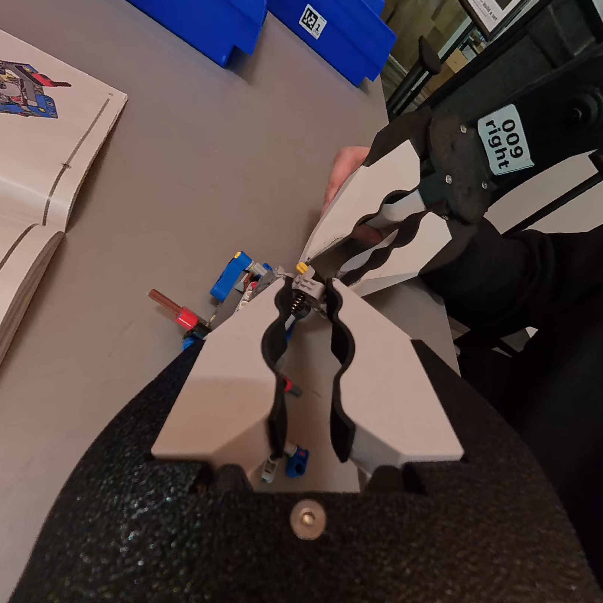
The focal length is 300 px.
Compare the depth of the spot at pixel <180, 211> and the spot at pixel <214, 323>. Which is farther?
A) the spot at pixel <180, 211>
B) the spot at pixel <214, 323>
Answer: A) the spot at pixel <180, 211>
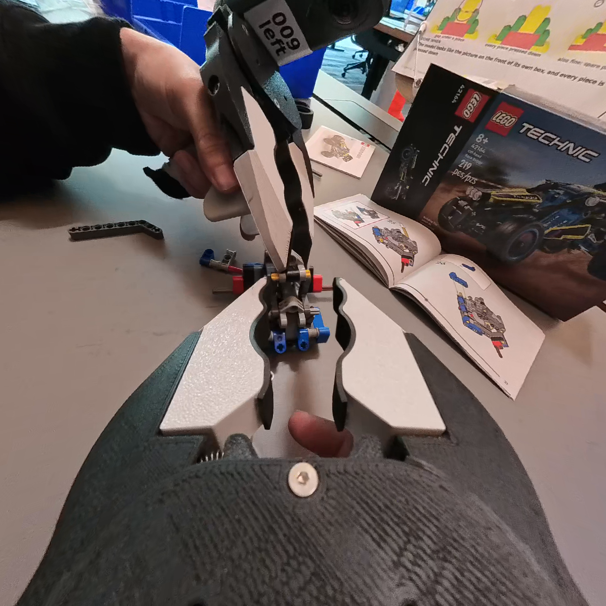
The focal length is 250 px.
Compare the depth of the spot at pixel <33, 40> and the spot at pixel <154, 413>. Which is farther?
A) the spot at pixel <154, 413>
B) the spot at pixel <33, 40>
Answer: B) the spot at pixel <33, 40>
